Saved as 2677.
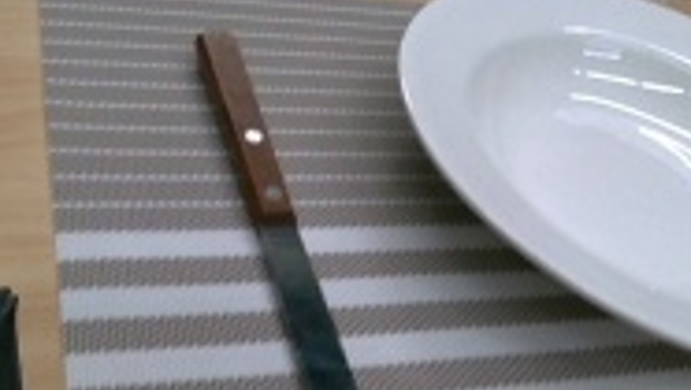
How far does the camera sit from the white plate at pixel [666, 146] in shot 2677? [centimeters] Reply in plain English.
The distance from the camera to the white plate at pixel [666, 146] in shot 2677 comes out to 35.2 cm.

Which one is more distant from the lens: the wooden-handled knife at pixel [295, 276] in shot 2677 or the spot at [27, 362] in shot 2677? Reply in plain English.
Depth comparison of the wooden-handled knife at pixel [295, 276] in shot 2677 and the spot at [27, 362] in shot 2677: the farther is the wooden-handled knife at pixel [295, 276] in shot 2677.

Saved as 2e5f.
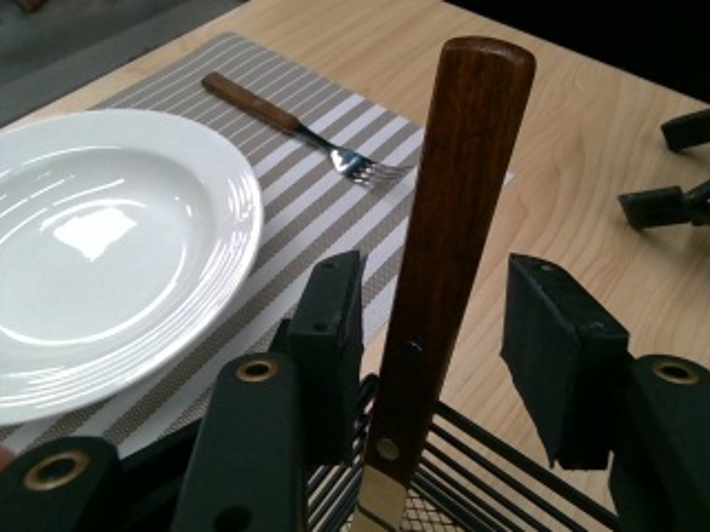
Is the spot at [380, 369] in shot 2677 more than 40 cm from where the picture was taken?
no

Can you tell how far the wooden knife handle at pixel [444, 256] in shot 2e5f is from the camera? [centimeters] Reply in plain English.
From where the picture was taken, the wooden knife handle at pixel [444, 256] in shot 2e5f is about 7.9 cm away.

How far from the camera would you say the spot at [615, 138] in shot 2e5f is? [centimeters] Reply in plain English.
The picture puts the spot at [615, 138] in shot 2e5f at a depth of 36.5 cm.

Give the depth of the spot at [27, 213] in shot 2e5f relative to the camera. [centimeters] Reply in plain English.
The distance between the lens and the spot at [27, 213] in shot 2e5f is 31.2 cm.

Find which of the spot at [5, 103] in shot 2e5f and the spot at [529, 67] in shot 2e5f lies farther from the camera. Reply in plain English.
In terms of distance to the camera, between the spot at [5, 103] in shot 2e5f and the spot at [529, 67] in shot 2e5f the larger belongs to the spot at [5, 103] in shot 2e5f.

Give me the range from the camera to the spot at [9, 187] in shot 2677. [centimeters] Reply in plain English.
From where the picture was taken, the spot at [9, 187] in shot 2677 is about 25.0 cm away.

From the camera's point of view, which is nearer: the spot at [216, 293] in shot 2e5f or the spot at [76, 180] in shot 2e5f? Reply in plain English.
Between the spot at [216, 293] in shot 2e5f and the spot at [76, 180] in shot 2e5f, the one that comes first in depth is the spot at [216, 293] in shot 2e5f.

